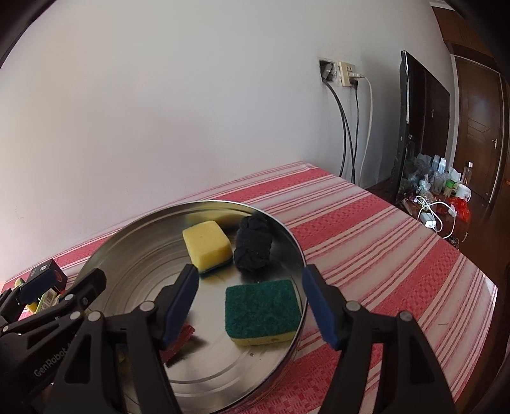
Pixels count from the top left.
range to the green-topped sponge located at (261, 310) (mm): 155
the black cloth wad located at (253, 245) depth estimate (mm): 211
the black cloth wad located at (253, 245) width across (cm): 4.2
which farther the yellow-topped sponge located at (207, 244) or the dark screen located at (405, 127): dark screen
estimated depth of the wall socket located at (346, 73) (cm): 43.7
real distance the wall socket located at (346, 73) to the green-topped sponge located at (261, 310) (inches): 26.4
